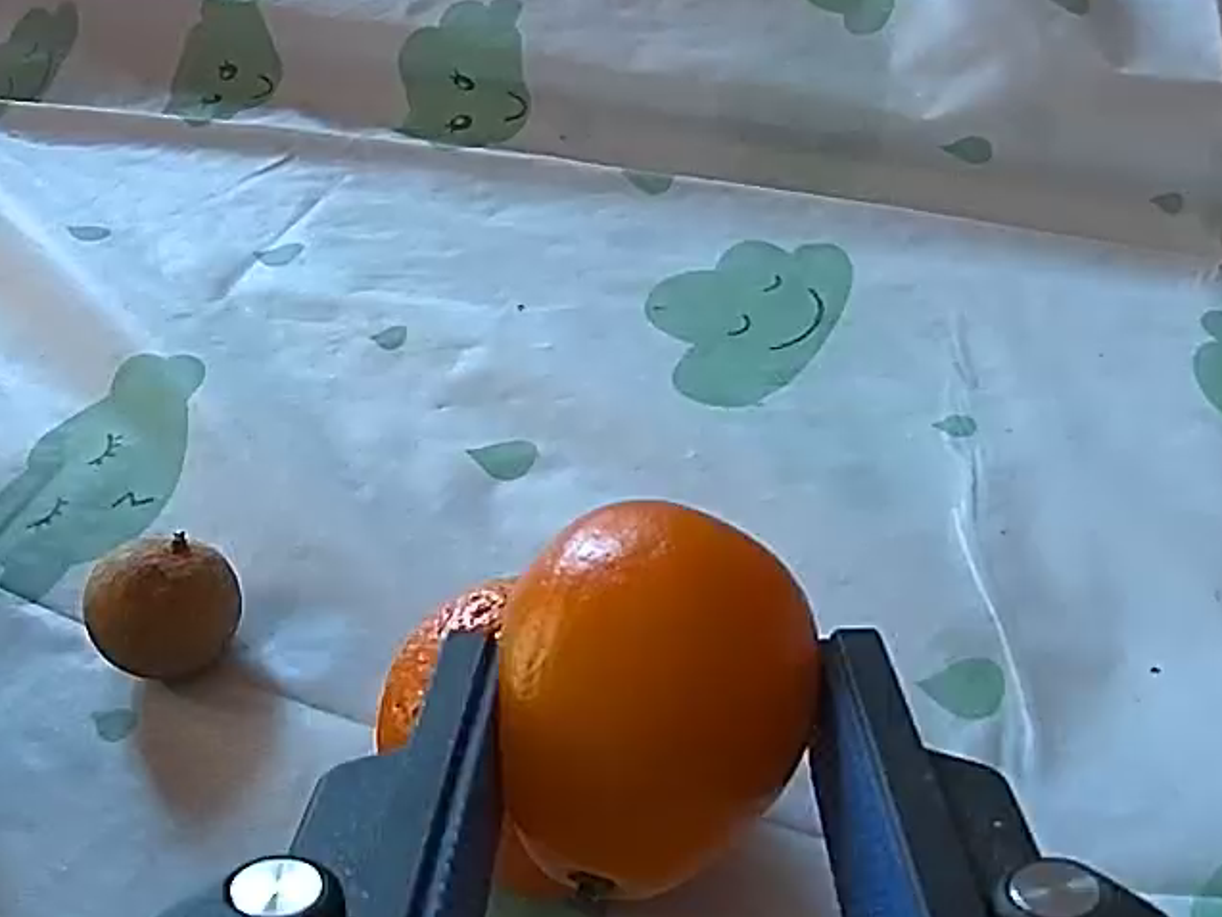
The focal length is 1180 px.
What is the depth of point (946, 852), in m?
0.08
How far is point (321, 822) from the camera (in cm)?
8.6
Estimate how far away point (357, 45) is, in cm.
34.9
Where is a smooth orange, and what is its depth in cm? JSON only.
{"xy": [658, 699], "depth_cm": 10.4}
